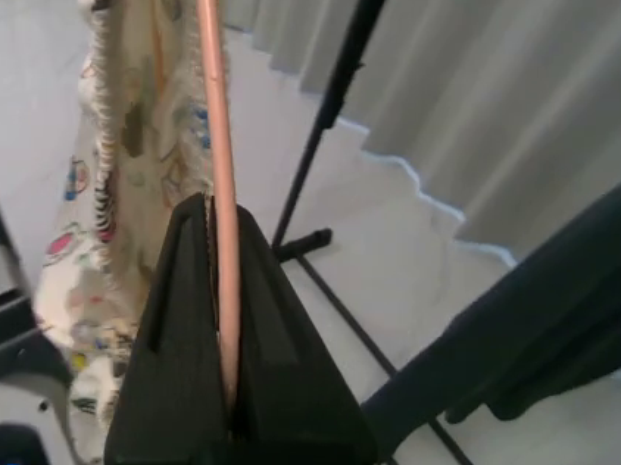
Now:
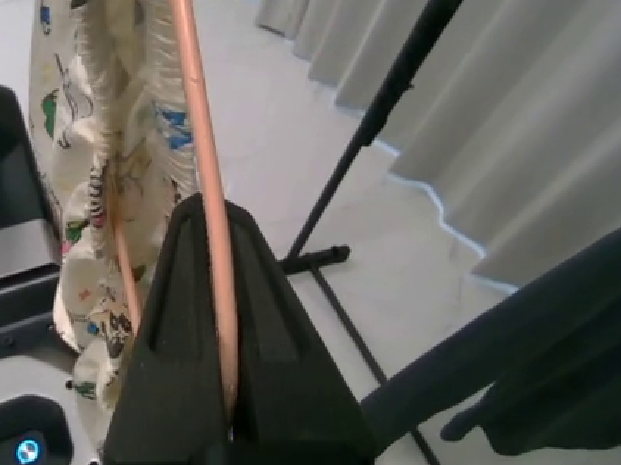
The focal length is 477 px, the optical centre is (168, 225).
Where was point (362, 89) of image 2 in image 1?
[321, 73]
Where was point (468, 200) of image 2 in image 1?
[441, 168]
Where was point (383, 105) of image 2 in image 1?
[337, 86]
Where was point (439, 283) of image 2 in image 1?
[423, 253]
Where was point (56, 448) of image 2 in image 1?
out of view
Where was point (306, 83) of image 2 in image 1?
[269, 74]
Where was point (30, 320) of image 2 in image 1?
[0, 347]
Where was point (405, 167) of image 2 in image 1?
[376, 143]
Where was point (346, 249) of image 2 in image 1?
[328, 232]
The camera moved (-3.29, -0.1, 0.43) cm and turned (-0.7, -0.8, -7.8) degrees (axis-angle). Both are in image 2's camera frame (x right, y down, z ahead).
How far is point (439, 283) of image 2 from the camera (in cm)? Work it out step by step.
Match in image 1: (423, 253)
Lens distortion: small
Without the rotation = (423, 253) rotated by (0.7, 0.8, 7.8) degrees = (426, 282)
Shift in x = 426 − 439 = -13 px
Pixels from centre = 426 − 168 = 258 px
Depth = (focal length × move right − pixels from centre × move ahead) / shift = (477 × (-3.29) − 258 × 0.43) / (-13) = (-1569.33 − 110.94) / (-13) = -1680.27 / (-13) = 129.3 cm
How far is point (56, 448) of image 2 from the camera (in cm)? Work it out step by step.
Match in image 1: out of view, so can't triangulate
Estimated depth ≈ 34.0 cm
